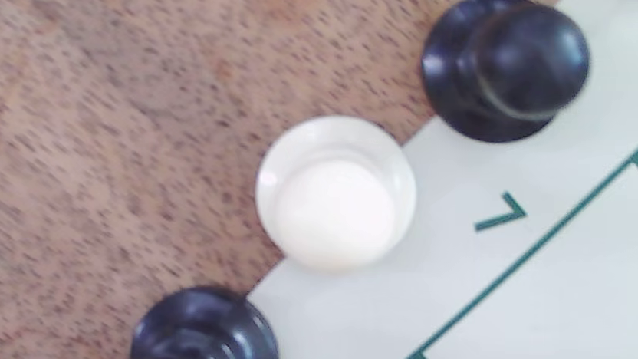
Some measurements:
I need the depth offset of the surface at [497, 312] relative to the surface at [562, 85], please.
~34 millimeters

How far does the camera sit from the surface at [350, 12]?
~112 millimeters

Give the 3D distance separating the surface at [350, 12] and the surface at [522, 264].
~38 millimeters

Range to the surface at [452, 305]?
~118 millimeters

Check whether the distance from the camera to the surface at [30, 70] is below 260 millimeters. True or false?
true

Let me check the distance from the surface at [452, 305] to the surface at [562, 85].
~42 millimeters

